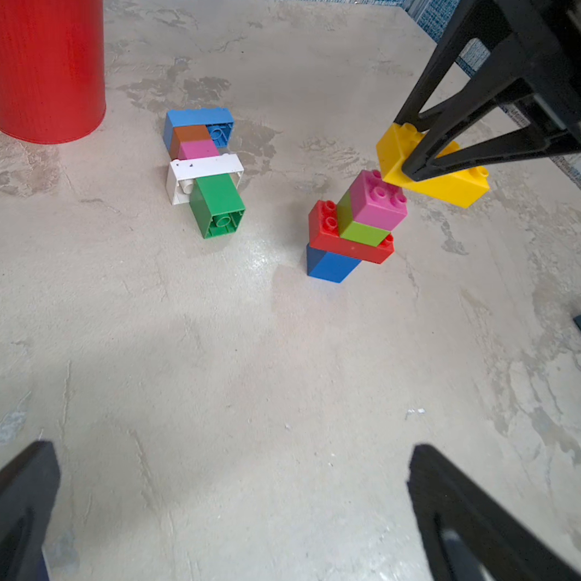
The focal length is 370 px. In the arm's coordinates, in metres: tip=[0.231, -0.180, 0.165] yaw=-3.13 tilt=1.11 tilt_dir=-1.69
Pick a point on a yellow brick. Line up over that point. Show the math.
Yellow brick: pixel (446, 188)
Going straight down, the gripper lands at: (169, 501)
Gap right in the image ≈ 0.149 m
Gap up in the image ≈ 0.156 m
Image right, in the arm's axes = (cos(yaw), sin(yaw)) = (cos(-3.13), sin(-3.13)) = (-1.000, -0.012)
Image up, in the arm's axes = (-sin(yaw), cos(yaw)) = (0.012, -1.000)
Move = gap right × image right + gap up × image up = 0.149 × (-1.000, -0.012) + 0.156 × (0.012, -1.000) = (-0.147, -0.158) m
Goal = tip + move = (0.231, -0.180) + (-0.147, -0.158) = (0.084, -0.338) m
Distance to move = √((-0.147)² + (-0.158)²) = 0.216 m
Lined up to begin with (within 0.02 m)? 0.216 ≥ 0.02, so no
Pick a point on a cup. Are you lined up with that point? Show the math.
Cup: pixel (25, 37)
Going straight down, the gripper lands at: (169, 501)
Gap right in the image ≈ -0.136 m
Gap up in the image ≈ 0.249 m
Image right, in the arm's axes = (cos(yaw), sin(yaw)) = (cos(-3.13), sin(-3.13)) = (-1.000, -0.012)
Image up, in the arm's axes = (-sin(yaw), cos(yaw)) = (0.012, -1.000)
Move = gap right × image right + gap up × image up = -0.136 × (-1.000, -0.012) + 0.249 × (0.012, -1.000) = (0.139, -0.247) m
Goal = tip + move = (0.231, -0.180) + (0.139, -0.247) = (0.370, -0.427) m
Distance to move = √(0.139² + (-0.247)²) = 0.283 m
Lined up (within 0.02 m)? 0.283 ≥ 0.02, so no
